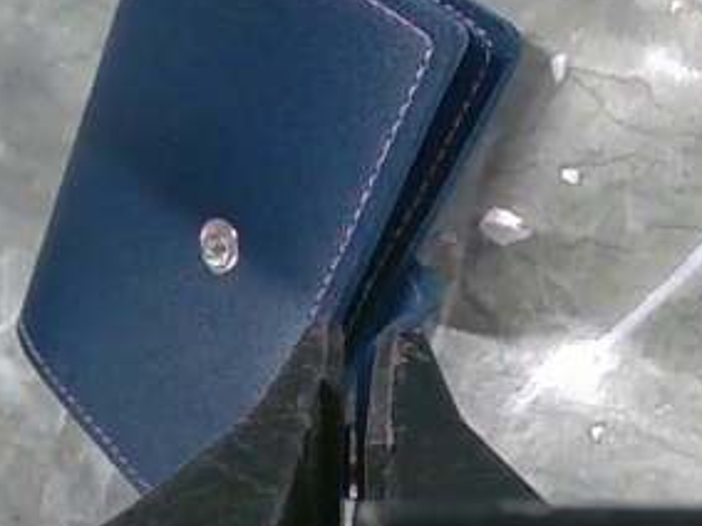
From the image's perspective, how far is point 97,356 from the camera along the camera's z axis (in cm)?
20.1

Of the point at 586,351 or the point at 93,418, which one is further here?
the point at 93,418

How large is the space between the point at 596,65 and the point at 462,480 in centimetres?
9.6

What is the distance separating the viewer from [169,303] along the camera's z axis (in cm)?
18.8

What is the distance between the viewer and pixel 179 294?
18.6 cm

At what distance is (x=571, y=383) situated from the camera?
18.2 centimetres

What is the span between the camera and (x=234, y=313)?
0.584ft

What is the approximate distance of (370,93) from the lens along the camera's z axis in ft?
0.515

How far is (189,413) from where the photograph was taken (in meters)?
0.186

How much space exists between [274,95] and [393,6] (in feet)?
0.086

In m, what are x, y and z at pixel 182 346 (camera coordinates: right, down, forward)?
(-0.028, 0.014, 0.186)

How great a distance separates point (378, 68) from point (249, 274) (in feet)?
0.135

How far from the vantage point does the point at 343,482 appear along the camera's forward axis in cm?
9.8

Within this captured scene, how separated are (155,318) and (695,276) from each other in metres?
0.092

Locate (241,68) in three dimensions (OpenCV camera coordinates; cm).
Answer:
(-1.7, -3.1, 17.3)

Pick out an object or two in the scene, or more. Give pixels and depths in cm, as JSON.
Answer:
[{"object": "card holder", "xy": [214, 189], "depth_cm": 17.9}]
